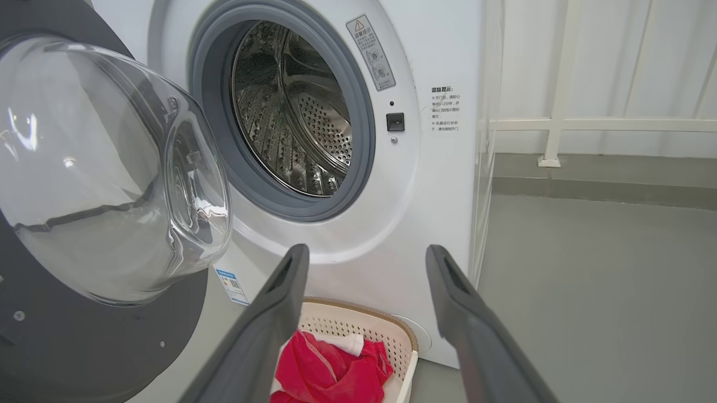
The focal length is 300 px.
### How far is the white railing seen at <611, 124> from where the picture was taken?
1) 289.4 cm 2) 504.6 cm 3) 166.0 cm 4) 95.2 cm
4)

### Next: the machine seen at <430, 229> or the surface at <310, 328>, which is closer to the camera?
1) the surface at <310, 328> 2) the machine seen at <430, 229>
2)

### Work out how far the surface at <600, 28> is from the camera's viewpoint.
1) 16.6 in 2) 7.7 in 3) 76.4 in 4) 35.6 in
4)

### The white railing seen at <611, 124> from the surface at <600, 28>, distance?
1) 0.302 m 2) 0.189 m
1)

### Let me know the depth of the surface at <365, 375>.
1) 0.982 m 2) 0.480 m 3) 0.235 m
2)

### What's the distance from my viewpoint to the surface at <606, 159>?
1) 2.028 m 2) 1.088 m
2)

